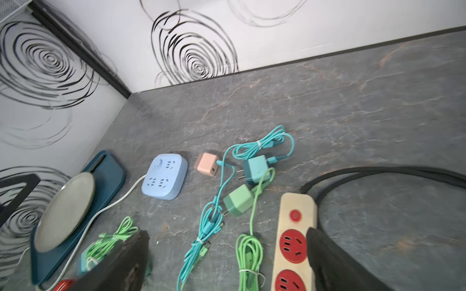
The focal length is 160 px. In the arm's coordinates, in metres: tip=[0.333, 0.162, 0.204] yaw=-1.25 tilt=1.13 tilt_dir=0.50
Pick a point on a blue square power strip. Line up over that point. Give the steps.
Blue square power strip: at (164, 180)
Where the gripper would land: (273, 258)
Offset right in the picture ≈ -0.216 m
Offset up in the picture ≈ 0.141 m
Picture right, in the arm's axes = (cos(yaw), sin(yaw)) = (cos(-1.25), sin(-1.25)) = (0.315, -0.949)
Picture up, in the arm's axes = (-sin(yaw), cos(yaw)) = (0.949, 0.315)
Move = offset right * picture right + offset up * picture up = -0.216 * (0.315, -0.949) + 0.141 * (0.949, 0.315) = (0.066, 0.249) m
Target = tip + move = (0.333, 0.162) + (0.066, 0.249) = (0.399, 0.411) m
Distance to move = sqrt(0.066^2 + 0.249^2) = 0.258 m
Lined up to begin with (within 0.02 m)? 0.258 >= 0.02, so no
